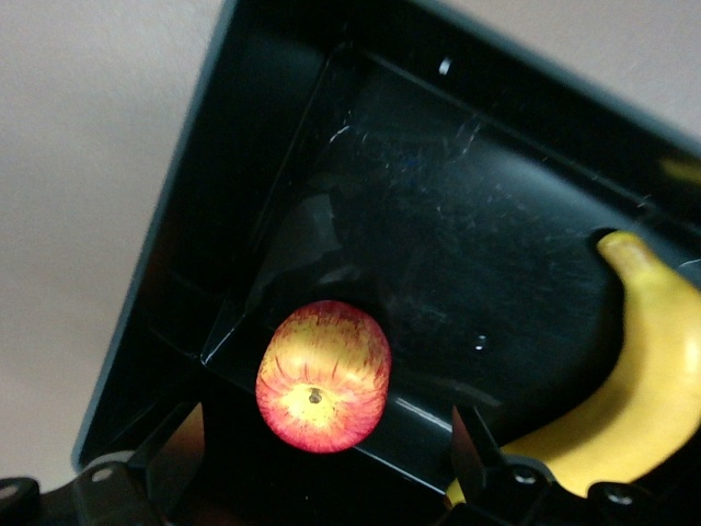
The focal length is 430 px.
Scanning the image from right to left, is the red-and-yellow streaked apple near x=323, y=377 passed before the banana near x=647, y=384?
no
Suppose the red-and-yellow streaked apple near x=323, y=377 gets towed away from the banana near x=647, y=384. Which side of the red-and-yellow streaked apple near x=323, y=377 is at the back, right or left?
right
